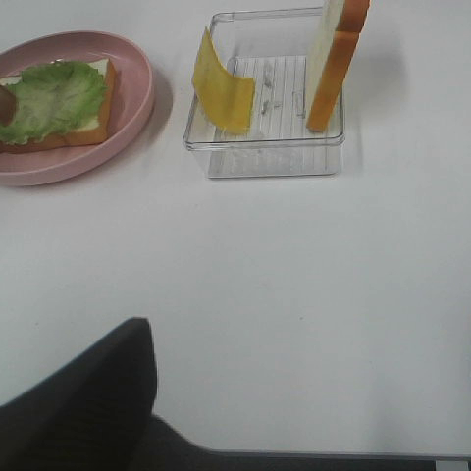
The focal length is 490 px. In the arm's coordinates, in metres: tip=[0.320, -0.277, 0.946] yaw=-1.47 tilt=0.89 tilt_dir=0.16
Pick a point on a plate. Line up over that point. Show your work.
Plate: pixel (51, 172)
Spot straight below the gripper: (325, 442)
Gap right in the image: about -0.234 m
Gap up in the image: about 0.221 m
Image right, in the arm's axes = (cos(yaw), sin(yaw)) = (cos(-1.47), sin(-1.47)) = (0.101, -0.995)
Image up, in the arm's axes = (-sin(yaw), cos(yaw)) = (0.995, 0.101)
Move = gap right * image right + gap up * image up = -0.234 * (0.101, -0.995) + 0.221 * (0.995, 0.101) = (0.196, 0.255) m
New position = tip + move = (0.320, -0.277) + (0.196, 0.255) = (0.516, -0.022) m
Length of the move = sqrt(0.196^2 + 0.255^2) = 0.322 m
Lined up before the move (within 0.02 m)? 0.322 >= 0.02, so no
